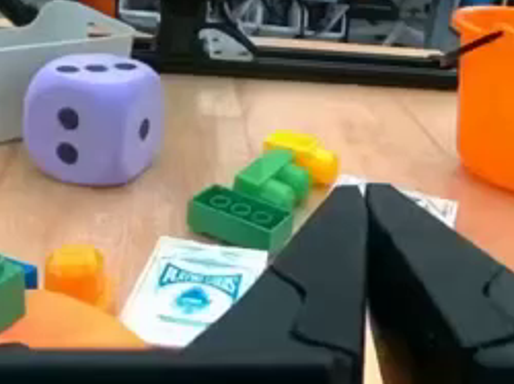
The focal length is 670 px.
Operator: Scanning the photo from top to bottom, do you reach the purple dotted die at (x=93, y=105) after the orange dotted die at (x=75, y=265)?
Options: yes | no
Robot: no
Operator: If both were the same real size, which would look bigger in the photo: the purple dotted die at (x=93, y=105) or the orange dotted die at (x=75, y=265)?
Options: the orange dotted die | the purple dotted die
Robot: the orange dotted die
Operator: Say the orange dotted die at (x=75, y=265) is blown rightward. Does it drift toward the edge or the middle of the image?
Options: the edge | the middle
Robot: the middle
